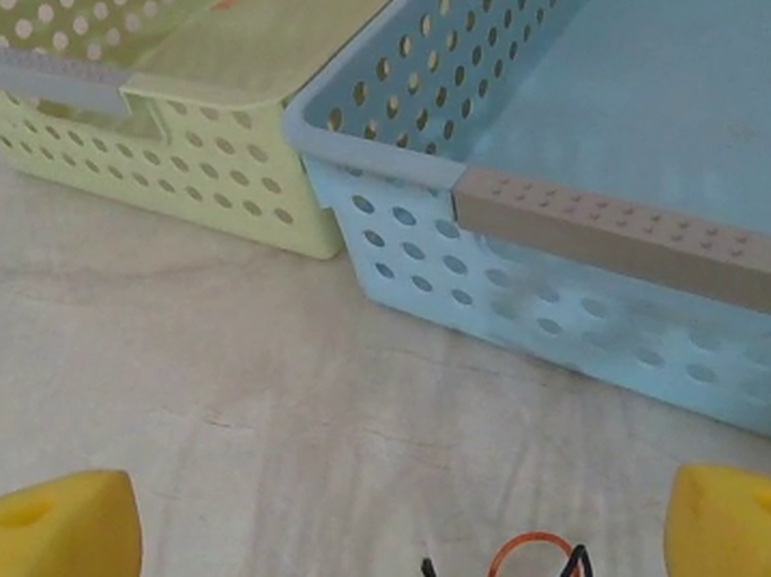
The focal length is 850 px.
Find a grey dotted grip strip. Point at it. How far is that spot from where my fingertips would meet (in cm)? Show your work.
Where the fingertips would meet: pixel (400, 511), depth ≈ 9.3 cm
Grey dotted grip strip: pixel (671, 249), depth ≈ 18.5 cm
Ahead = object depth - fingertip depth = 18.5 - 9.3 = 9.2 cm
Right of the fingertips ≈ 6.1 cm
Down from the fingertips ≈ -2.3 cm
Straight-line distance = sqrt(ahead^2 + right^2 + down^2) = sqrt(9.2^2 + 6.1^2 + (-2.3)^2) = 11.3 cm
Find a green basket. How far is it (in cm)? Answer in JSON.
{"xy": [123, 89], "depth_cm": 28.3}
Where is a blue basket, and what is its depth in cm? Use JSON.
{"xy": [714, 136], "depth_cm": 33.2}
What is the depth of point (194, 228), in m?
0.35
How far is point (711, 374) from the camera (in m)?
0.23
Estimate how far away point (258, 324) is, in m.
0.30
